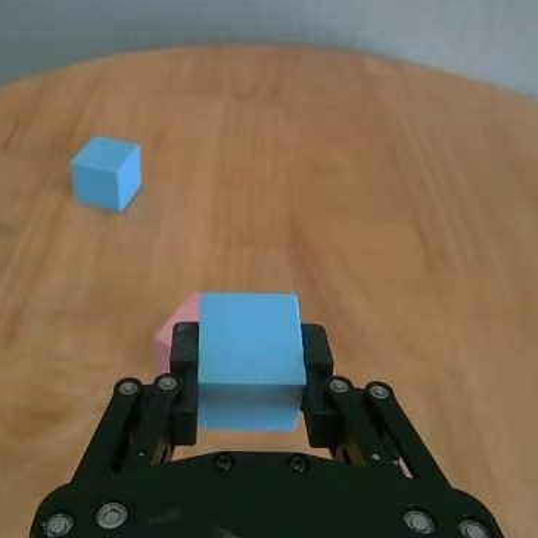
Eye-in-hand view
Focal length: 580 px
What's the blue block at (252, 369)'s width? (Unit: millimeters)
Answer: 27 mm
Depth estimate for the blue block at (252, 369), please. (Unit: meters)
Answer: 0.152 m
